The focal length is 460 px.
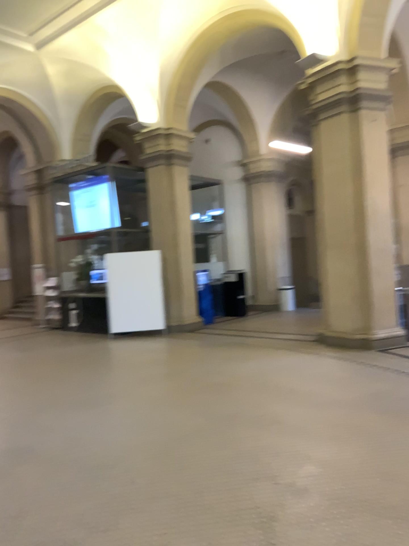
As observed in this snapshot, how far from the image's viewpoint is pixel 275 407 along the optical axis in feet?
15.3

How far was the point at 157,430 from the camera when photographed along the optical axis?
14.0 feet

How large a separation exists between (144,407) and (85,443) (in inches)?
35.4

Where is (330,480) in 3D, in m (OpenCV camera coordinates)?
(0.89, 1.49, 3.20)

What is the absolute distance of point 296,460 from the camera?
352 centimetres

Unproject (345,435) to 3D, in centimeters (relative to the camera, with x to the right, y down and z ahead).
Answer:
(122, 145, 395)

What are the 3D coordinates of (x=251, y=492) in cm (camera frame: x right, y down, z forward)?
(32, 152, 308)

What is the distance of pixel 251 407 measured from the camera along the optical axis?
4676mm

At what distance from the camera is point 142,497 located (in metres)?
3.12

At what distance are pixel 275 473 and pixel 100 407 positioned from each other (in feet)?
7.65

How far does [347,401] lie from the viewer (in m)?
4.78

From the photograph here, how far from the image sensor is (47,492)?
10.7ft

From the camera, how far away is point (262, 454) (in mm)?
3650

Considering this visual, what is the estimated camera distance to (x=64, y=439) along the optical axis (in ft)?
13.9
